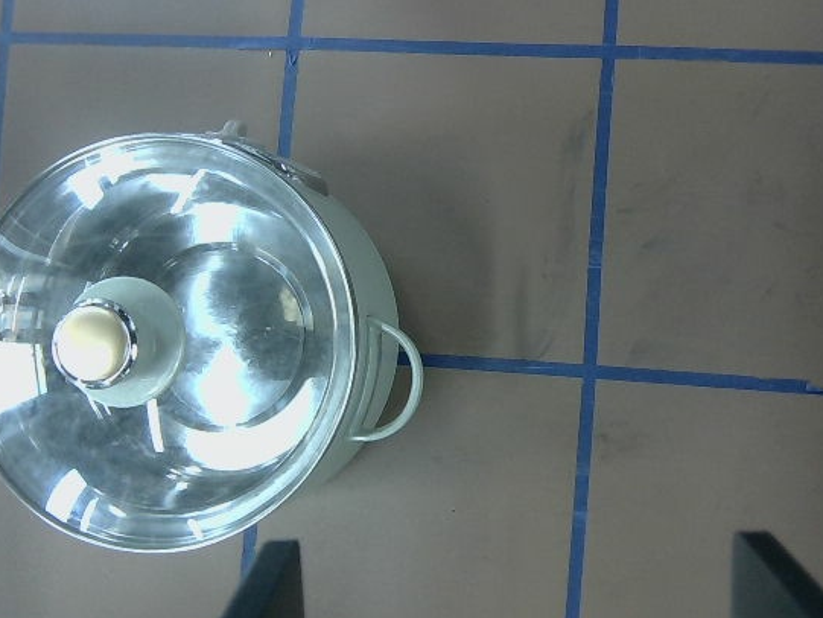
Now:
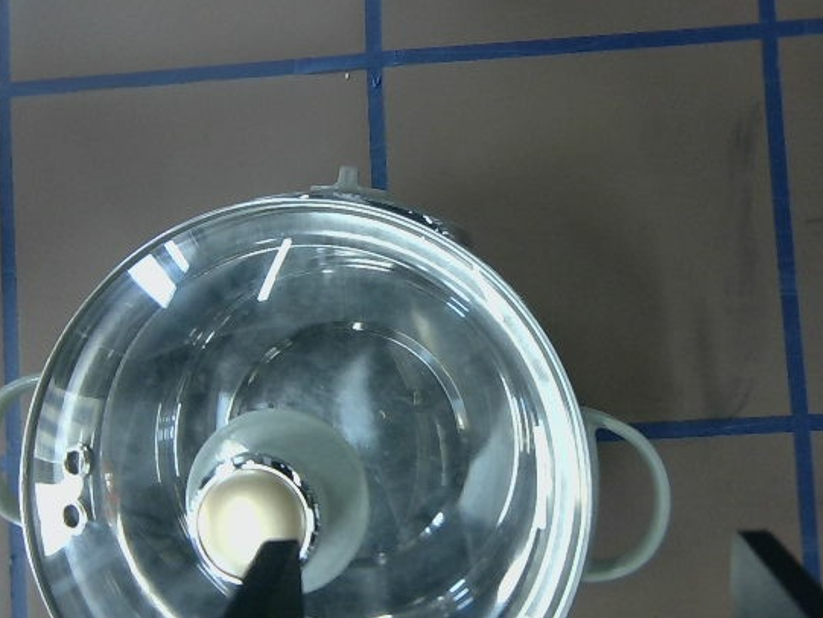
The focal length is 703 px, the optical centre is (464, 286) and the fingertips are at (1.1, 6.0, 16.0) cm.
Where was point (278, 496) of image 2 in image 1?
[114, 330]
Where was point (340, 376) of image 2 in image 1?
[222, 285]
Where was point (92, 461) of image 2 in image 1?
[6, 305]
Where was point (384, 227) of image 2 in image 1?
[248, 167]
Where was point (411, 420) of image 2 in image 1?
[271, 324]
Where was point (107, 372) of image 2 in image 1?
[34, 247]
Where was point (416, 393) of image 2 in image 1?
[278, 304]
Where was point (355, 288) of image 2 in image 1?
[239, 218]
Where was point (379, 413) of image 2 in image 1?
[247, 316]
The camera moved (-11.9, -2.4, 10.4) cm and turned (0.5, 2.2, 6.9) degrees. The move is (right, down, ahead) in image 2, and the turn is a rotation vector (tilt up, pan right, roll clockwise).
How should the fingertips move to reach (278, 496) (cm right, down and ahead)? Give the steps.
Same point in image 1: (114, 330)
Lens distortion: small
Corrected for the turn = (114, 330) rotated by (-0.5, -2.2, -6.9) degrees = (88, 381)
Parallax in x = 88 - 278 = -190 px
Pixels from centre = 88 - 464 = -376 px
Depth = (focal length * move right - pixels from centre * move ahead) / parallax = (703 * (-11.9) - (-376) * 10.4) / (-190) = (-8365.7 - (-3910.4)) / (-190) = -4455.3 / (-190) = 23.4 cm
Right of the camera = (x - centre x) * depth / focal length = (278 - 464) * 23.4 / 703 = -6.2 cm
Down from the camera = (y - centre y) * depth / focal length = (496 - 286) * 23.4 / 703 = 7.0 cm
From the fingertips = (right, down, depth) - fingertips = (-6.2, 7.0, 23.4) - (1.1, 6.0, 16.0) = (-7.3, 1.0, 7.4) cm
Would the fingertips close on that exact spot? no
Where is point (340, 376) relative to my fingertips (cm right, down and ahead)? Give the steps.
Same point in image 1: (222, 285)
Lens distortion: small
Corrected for the turn = (222, 285) rotated by (-0.5, -2.2, -6.9) degrees = (193, 322)
Parallax in x = 193 - 340 = -147 px
Pixels from centre = 193 - 464 = -271 px
Depth = (focal length * move right - pixels from centre * move ahead) / parallax = (703 * (-11.9) - (-271) * 10.4) / (-147) = (-8365.7 - (-2818.4)) / (-147) = -5547.3 / (-147) = 37.7 cm
Right of the camera = (x - centre x) * depth / focal length = (340 - 464) * 37.7 / 703 = -6.6 cm
Down from the camera = (y - centre y) * depth / focal length = (376 - 286) * 37.7 / 703 = 4.8 cm
From the fingertips = (right, down, depth) - fingertips = (-6.6, 4.8, 37.7) - (1.1, 6.0, 16.0) = (-7.7, -1.2, 21.7) cm
Would the fingertips close on that exact spot? no
